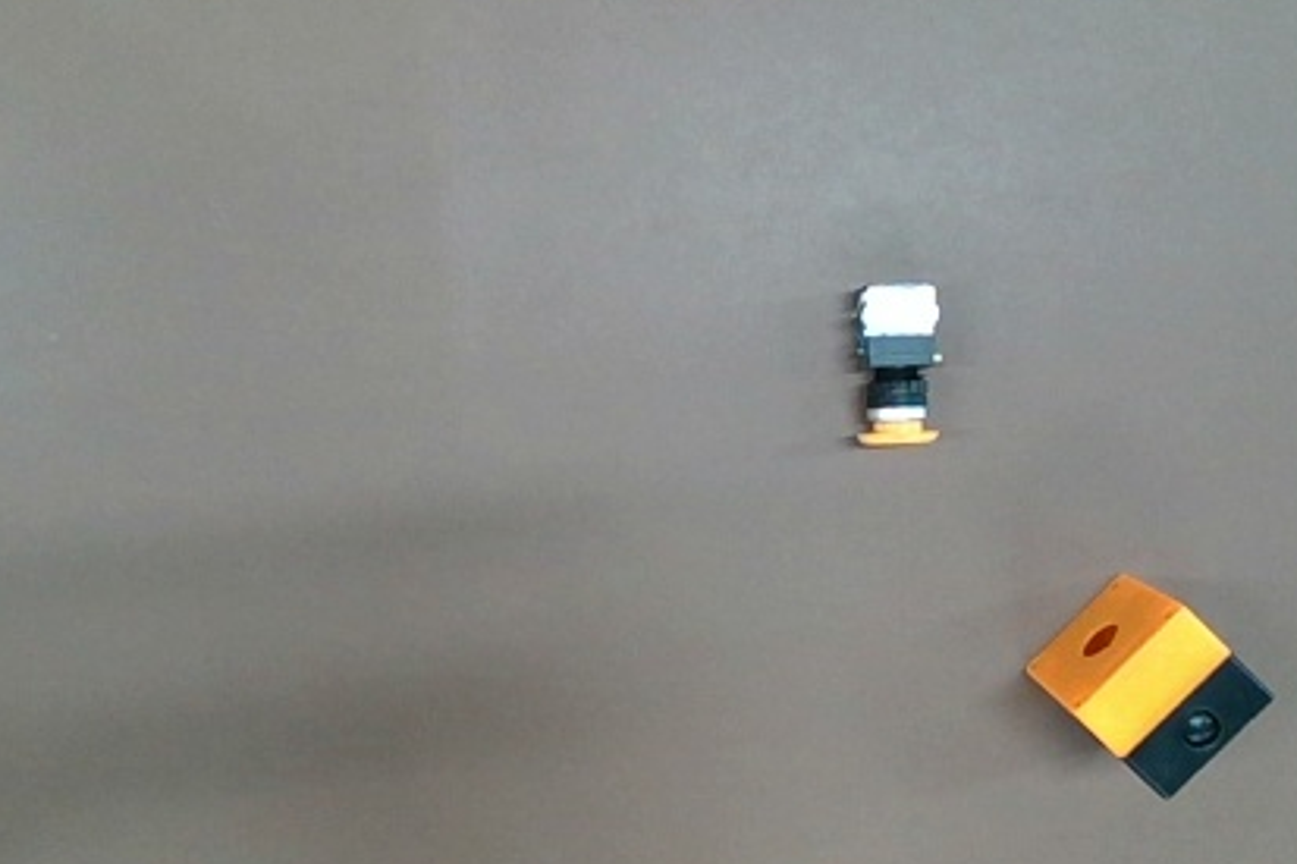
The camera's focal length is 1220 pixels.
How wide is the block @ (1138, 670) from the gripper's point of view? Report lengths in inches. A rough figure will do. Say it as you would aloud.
Four inches.
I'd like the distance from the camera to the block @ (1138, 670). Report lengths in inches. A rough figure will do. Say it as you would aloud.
Twenty-two inches.
